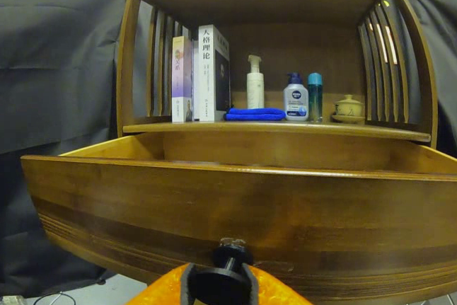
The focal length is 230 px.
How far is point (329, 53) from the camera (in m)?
0.548
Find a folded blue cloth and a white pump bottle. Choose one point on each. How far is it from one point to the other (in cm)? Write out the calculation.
Folded blue cloth: at (255, 114), depth ≈ 50.4 cm
White pump bottle: at (255, 83), depth ≈ 54.0 cm
Offset in the image plane ≈ 10.9 cm
Depth offset = 54.0 − 50.4 = 3.6 cm
Total distance = √(offset in the image plane² + depth offset²) = √(10.9² + 3.6²) = 11.5 cm
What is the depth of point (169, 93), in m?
0.530
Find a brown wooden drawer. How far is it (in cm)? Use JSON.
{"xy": [273, 222], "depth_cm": 14.7}
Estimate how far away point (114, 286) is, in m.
0.941
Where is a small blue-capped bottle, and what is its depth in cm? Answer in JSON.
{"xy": [296, 98], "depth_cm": 51.8}
